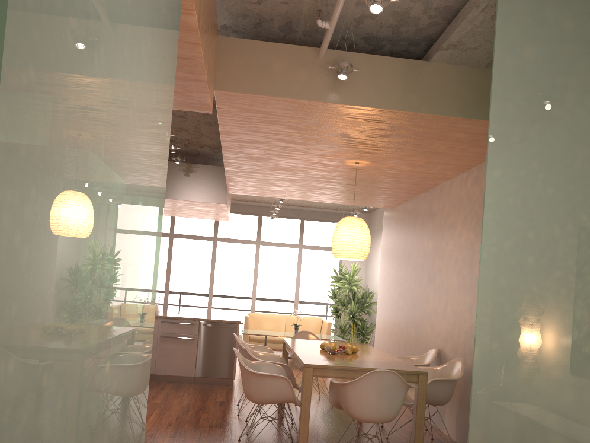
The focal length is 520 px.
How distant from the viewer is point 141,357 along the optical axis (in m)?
1.66

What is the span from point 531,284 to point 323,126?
2.28 meters

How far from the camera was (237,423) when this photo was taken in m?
5.14

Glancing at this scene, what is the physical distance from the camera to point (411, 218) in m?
7.28

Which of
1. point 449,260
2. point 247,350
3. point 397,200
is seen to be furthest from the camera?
point 397,200

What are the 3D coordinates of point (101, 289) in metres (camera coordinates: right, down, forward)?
(-0.42, 0.15, 1.12)

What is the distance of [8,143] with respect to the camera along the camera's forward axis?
2.15 ft

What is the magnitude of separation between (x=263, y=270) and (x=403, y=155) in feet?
25.0

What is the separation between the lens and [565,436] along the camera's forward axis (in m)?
2.79

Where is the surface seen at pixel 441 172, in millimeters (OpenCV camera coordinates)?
(1600, -523, 5800)

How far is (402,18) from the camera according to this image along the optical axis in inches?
154

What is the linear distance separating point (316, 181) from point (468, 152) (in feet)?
7.38

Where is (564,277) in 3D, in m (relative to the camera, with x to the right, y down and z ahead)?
(1.50, 0.31, 2.89)

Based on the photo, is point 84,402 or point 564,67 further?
point 564,67

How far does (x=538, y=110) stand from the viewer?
2.99m

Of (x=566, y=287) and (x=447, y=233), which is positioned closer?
(x=566, y=287)

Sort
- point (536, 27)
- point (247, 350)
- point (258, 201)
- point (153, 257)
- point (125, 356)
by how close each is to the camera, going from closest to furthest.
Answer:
1. point (125, 356)
2. point (153, 257)
3. point (536, 27)
4. point (247, 350)
5. point (258, 201)

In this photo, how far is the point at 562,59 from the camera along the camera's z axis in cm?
305

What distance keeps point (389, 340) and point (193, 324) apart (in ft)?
9.53

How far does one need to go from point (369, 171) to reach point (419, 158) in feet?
2.66

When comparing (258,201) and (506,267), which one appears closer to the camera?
(506,267)

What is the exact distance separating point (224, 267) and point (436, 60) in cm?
899

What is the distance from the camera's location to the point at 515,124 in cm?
297
